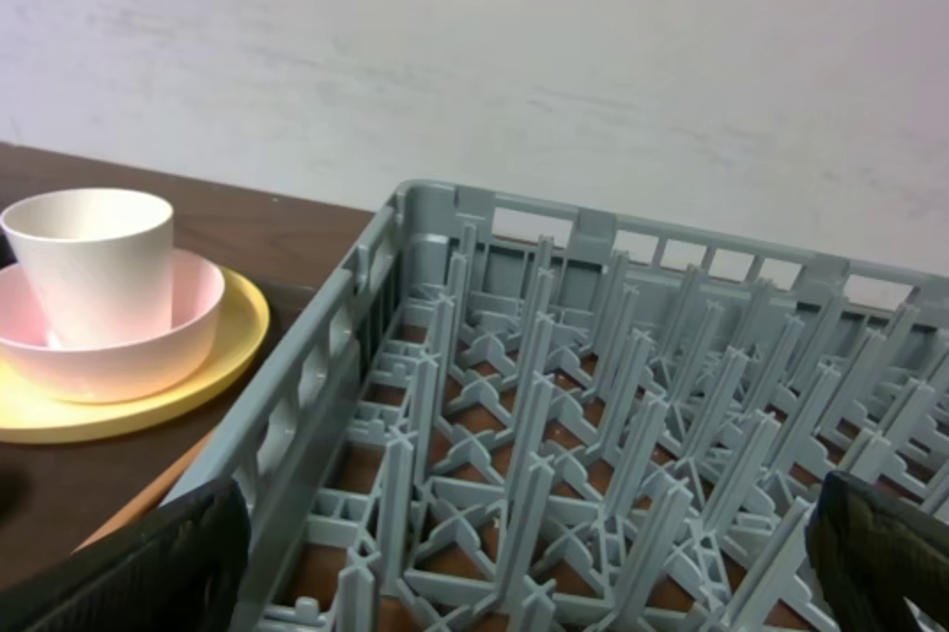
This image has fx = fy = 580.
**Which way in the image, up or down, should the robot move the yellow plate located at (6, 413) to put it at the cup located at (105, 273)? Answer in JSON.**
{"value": "up"}

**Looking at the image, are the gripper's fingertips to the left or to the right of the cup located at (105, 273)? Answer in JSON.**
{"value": "right"}

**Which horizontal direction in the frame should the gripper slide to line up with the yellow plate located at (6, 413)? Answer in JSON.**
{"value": "left"}

